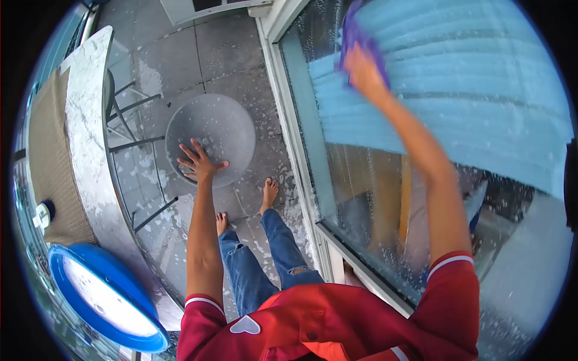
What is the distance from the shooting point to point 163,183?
797 millimetres

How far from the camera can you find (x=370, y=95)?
0.352m

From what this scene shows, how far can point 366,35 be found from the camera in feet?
0.994

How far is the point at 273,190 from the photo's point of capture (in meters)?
1.033

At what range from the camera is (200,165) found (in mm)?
451

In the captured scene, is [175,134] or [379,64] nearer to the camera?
[379,64]

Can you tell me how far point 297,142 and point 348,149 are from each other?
0.381m

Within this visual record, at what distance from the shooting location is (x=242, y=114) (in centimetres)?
48.4

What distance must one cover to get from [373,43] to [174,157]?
0.603 m

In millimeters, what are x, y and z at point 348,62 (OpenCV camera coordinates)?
(135, -323, 396)

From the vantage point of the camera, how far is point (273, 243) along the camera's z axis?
2.315 ft

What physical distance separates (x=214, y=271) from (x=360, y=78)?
1.646 ft

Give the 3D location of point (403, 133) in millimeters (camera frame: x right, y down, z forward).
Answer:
(189, -91, 280)

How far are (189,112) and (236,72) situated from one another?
1.761 feet

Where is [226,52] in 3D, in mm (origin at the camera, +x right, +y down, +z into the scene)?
(-380, -710, 747)

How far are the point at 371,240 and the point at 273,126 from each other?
29.05 inches

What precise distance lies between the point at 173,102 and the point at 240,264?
0.828 metres

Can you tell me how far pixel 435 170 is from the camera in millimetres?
222

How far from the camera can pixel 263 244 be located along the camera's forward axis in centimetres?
113.5
